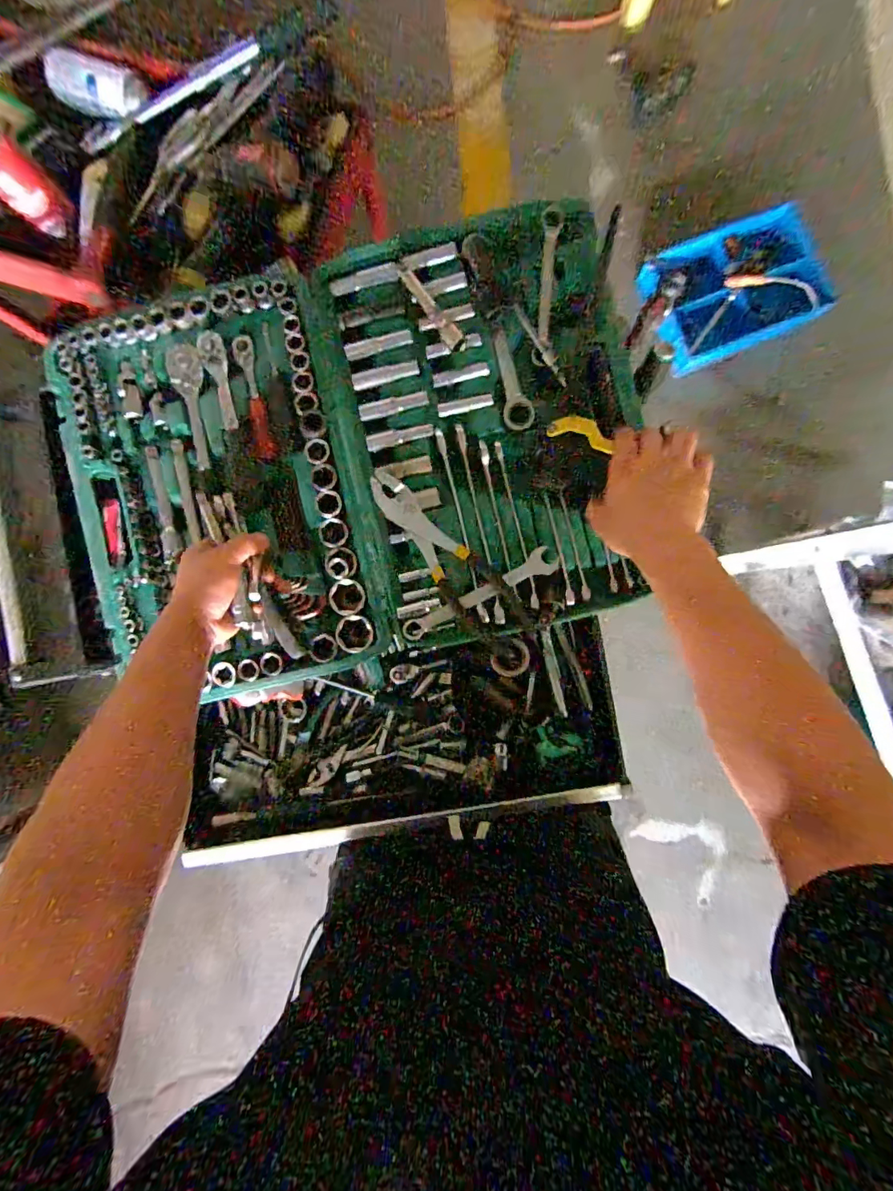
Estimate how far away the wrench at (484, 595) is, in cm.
50.8
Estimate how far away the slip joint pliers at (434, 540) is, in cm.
50.7
